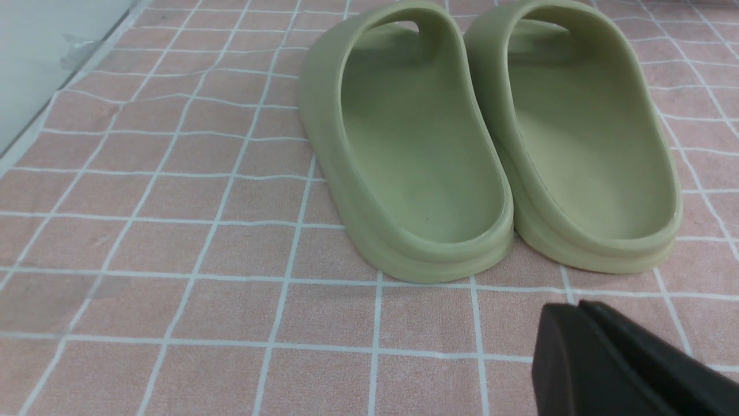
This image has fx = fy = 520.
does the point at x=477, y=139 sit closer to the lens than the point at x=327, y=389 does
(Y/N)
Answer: N
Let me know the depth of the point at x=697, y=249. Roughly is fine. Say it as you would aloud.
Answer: twenty-eight centimetres
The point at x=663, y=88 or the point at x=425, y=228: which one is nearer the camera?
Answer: the point at x=425, y=228
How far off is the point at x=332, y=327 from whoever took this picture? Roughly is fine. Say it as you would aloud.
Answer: twenty-five centimetres
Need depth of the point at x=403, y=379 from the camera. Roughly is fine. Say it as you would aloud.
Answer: twenty-three centimetres
